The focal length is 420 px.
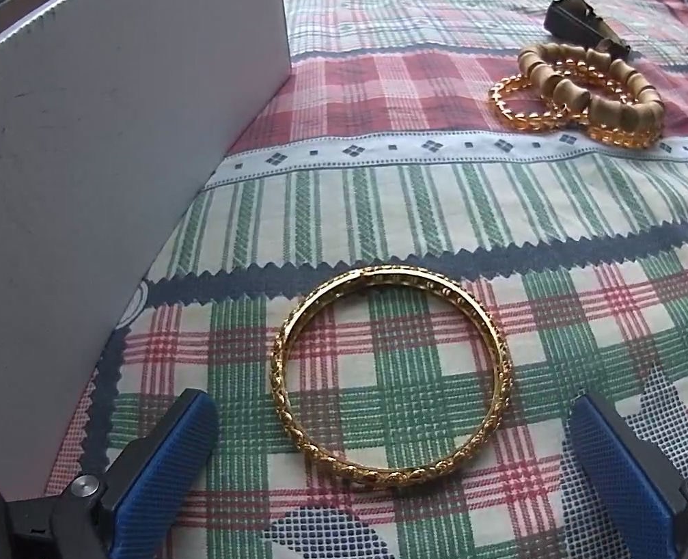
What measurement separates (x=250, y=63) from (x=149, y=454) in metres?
0.167

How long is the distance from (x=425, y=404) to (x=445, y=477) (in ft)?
0.067

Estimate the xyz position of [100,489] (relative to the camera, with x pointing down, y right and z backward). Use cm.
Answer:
(4.2, -5.1, -6.8)

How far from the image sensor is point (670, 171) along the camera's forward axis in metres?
0.151

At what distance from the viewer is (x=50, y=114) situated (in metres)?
0.086

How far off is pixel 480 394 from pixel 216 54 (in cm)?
15.8

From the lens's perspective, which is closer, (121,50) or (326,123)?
(121,50)

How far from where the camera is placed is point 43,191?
0.297 ft

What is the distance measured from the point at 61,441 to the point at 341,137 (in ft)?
0.524

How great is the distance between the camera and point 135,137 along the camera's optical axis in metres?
0.122

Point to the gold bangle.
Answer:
(392, 378)

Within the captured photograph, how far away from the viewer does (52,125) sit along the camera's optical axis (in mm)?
87

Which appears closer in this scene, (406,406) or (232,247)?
(406,406)

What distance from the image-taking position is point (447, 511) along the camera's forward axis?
90 millimetres

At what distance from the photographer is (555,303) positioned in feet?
0.394

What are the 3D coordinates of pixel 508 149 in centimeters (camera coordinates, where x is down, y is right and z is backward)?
(-5.6, 7.0, -16.5)

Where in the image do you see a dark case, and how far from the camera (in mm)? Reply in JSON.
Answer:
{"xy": [580, 20], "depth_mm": 216}

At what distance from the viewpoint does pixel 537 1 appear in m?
0.282

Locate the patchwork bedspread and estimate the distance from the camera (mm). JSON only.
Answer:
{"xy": [600, 208], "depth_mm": 141}

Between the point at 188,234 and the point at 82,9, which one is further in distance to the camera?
the point at 188,234
